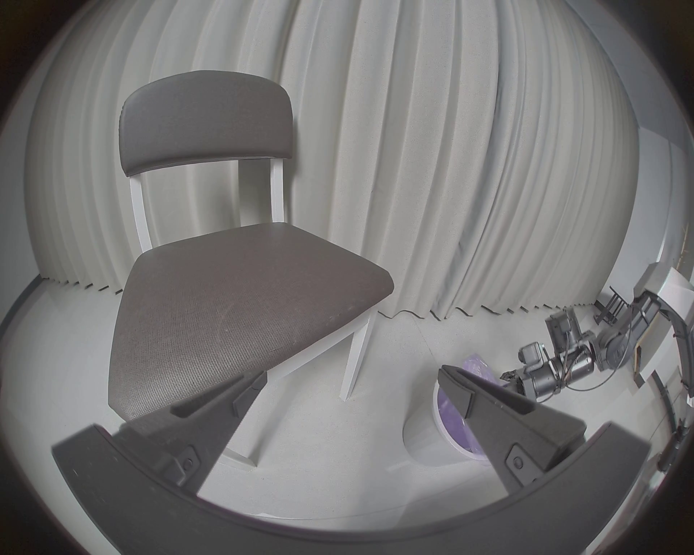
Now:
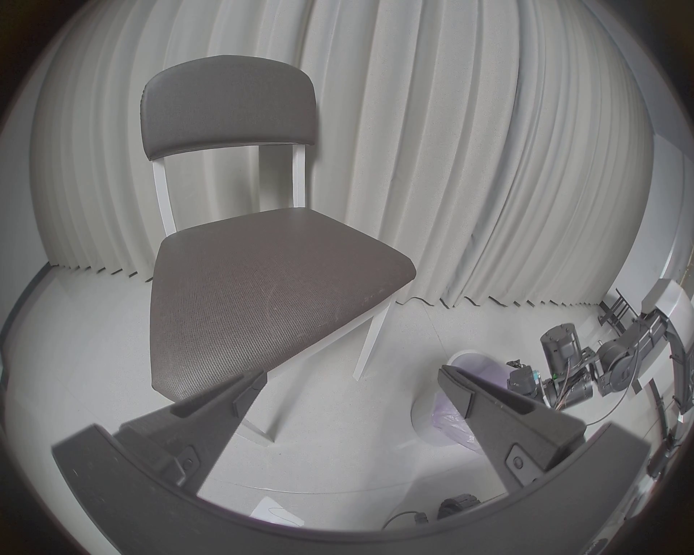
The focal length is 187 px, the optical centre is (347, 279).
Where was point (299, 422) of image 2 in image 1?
[283, 446]
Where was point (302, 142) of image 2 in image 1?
[279, 156]
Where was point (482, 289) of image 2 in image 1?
[474, 299]
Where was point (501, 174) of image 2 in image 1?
[486, 180]
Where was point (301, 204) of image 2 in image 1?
[280, 219]
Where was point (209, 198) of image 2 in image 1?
[191, 214]
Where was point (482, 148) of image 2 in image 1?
[464, 155]
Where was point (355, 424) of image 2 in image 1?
[343, 446]
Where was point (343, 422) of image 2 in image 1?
[330, 445]
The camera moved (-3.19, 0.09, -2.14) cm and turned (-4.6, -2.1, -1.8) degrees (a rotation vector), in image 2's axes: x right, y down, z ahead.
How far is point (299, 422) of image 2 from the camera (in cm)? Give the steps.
Match in image 1: (283, 446)
Lens distortion: too large to triangulate
Estimated depth ≈ 43.5 cm
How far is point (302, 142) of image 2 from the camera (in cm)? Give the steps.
Match in image 1: (279, 156)
Lens distortion: too large to triangulate
Estimated depth ≈ 40.9 cm
